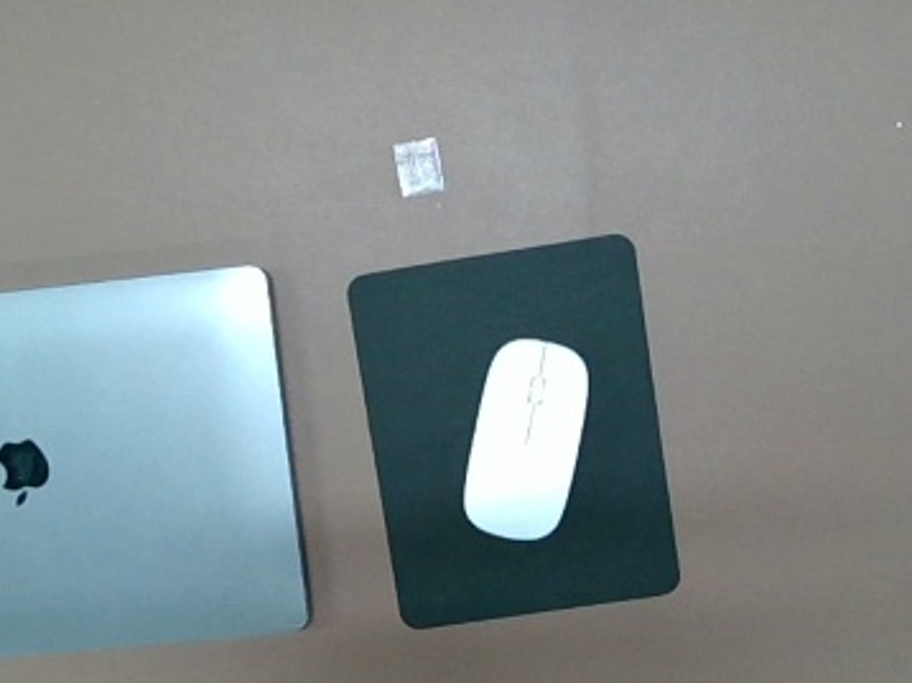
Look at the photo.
Measured across, the white mouse at x=533, y=401 comes to 6.0 centimeters.
Lengthwise, the white mouse at x=533, y=401 comes in at around 11.6 centimeters.
